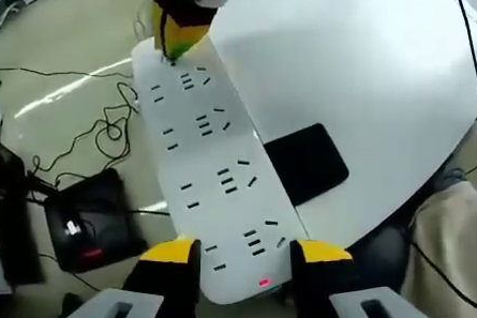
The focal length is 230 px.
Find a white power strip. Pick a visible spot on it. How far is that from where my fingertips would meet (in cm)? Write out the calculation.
Where the fingertips would meet: pixel (236, 223), depth ≈ 12.4 cm
White power strip: pixel (227, 200), depth ≈ 13.4 cm
Ahead = object depth − fingertip depth = 13.4 − 12.4 = 1.0 cm
Right of the fingertips ≈ -0.6 cm
Down from the fingertips ≈ -1.1 cm
Total distance = √(ahead² + right² + down²) = √(1.0² + (-0.6)² + (-1.1)²) = 1.6 cm
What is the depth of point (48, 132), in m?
0.911
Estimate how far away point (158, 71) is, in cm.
17.4
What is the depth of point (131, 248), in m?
0.735
